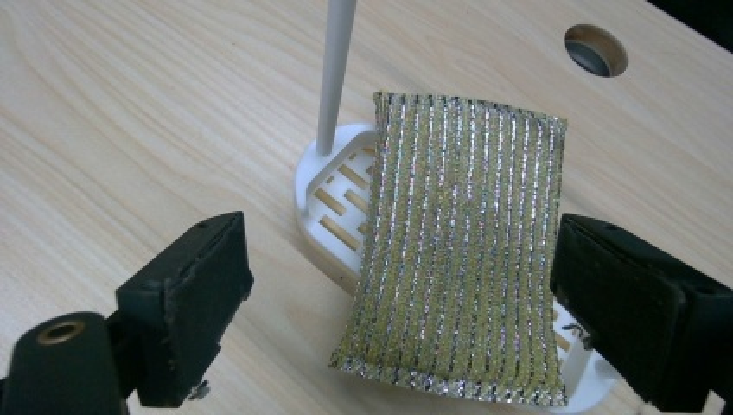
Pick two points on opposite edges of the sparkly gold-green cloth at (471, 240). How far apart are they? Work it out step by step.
True size ≈ 12.4 cm
Opposite edges: (446, 393), (494, 104)
Size in the image = sqrt((494 - 446)^2 + (393 - 104)^2) = 293 px
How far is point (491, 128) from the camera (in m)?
0.169
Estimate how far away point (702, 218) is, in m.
0.231
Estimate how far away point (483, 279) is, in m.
0.154
